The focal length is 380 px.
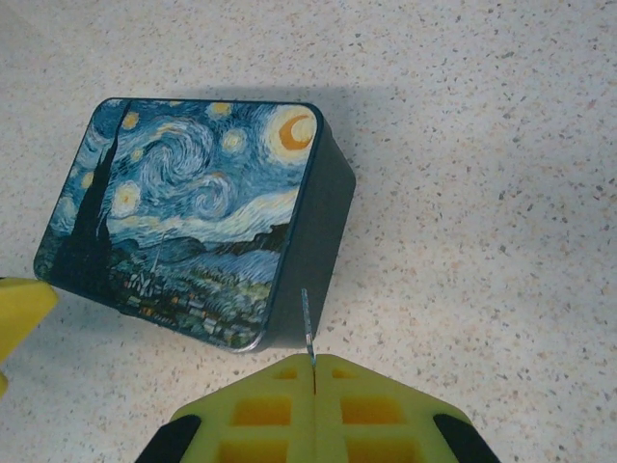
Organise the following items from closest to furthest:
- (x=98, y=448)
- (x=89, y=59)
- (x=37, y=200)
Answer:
1. (x=98, y=448)
2. (x=37, y=200)
3. (x=89, y=59)

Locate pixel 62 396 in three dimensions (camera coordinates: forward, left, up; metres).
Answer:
(0.296, 0.196, -0.128)

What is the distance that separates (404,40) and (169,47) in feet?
0.758

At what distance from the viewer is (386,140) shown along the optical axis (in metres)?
0.255

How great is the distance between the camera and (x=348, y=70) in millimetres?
282

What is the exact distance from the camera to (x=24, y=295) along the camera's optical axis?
22.3cm

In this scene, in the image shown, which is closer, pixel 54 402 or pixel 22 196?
pixel 54 402

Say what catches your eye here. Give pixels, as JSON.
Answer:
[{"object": "key", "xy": [307, 326]}]

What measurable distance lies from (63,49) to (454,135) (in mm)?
455

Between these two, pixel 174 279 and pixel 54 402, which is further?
pixel 54 402

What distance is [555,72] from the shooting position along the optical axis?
227 millimetres

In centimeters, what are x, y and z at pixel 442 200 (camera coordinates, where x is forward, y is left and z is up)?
(23.1, -8.1, 2.2)

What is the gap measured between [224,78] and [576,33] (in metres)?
0.257

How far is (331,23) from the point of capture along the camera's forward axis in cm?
30.0

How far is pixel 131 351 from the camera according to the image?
0.284m

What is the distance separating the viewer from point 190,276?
0.191 metres

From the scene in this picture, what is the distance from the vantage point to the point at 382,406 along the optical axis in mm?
72

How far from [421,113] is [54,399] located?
13.92 inches
